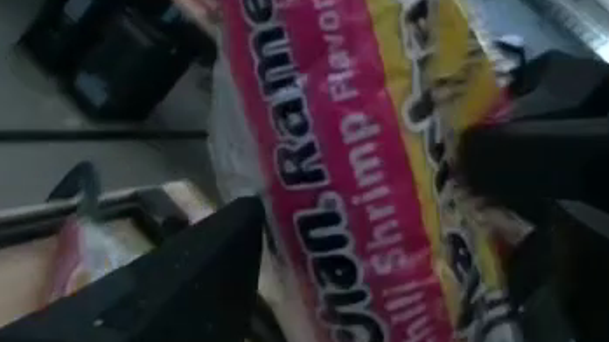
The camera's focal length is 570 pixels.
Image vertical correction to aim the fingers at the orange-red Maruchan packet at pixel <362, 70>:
up
